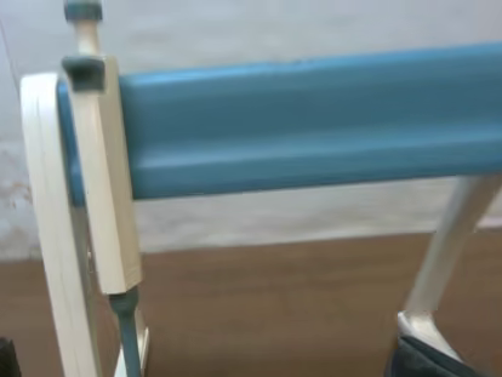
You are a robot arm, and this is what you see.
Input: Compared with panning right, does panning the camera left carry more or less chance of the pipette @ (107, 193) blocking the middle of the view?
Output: more
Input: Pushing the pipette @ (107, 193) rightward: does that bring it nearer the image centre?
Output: yes
